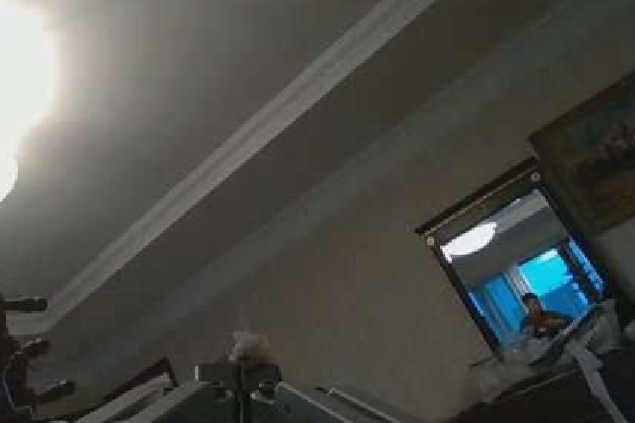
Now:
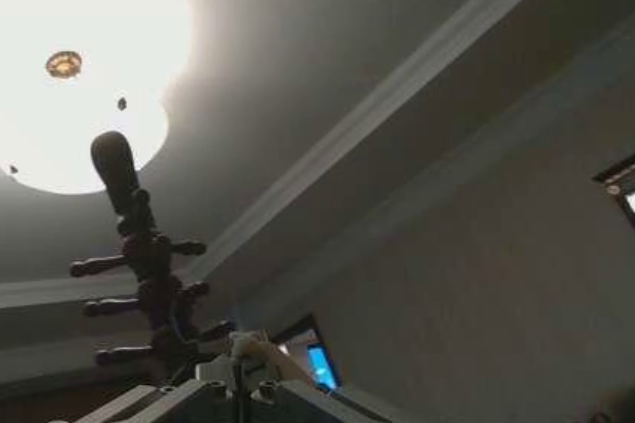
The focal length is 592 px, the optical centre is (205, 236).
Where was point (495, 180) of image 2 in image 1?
[333, 229]
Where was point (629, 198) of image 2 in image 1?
[443, 248]
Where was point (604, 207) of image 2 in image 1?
[422, 256]
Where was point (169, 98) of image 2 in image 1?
[23, 142]
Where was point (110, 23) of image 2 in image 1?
out of view
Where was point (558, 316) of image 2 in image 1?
[388, 355]
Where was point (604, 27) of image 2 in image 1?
[419, 99]
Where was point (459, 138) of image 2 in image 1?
[302, 189]
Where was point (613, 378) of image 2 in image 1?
[433, 410]
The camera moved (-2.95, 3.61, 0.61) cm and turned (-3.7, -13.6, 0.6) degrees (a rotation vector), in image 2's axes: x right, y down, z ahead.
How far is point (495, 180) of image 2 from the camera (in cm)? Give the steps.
In image 1: (333, 229)
Lens distortion: small
Corrected for the turn = (333, 229) rotated by (3.7, 13.6, -0.6) degrees = (492, 186)
Disparity in y = 186 - 180 = 6 px, too small to triangulate
Depth by eye ≈ 362.7 cm
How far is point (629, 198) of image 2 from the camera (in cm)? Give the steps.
In image 1: (443, 248)
Lens distortion: small
Corrected for the turn = (443, 248) rotated by (3.7, 13.6, -0.6) degrees = (628, 205)
Disparity in y = 205 - 198 = 7 px, too small to triangulate
Depth by eye ≈ 301.8 cm
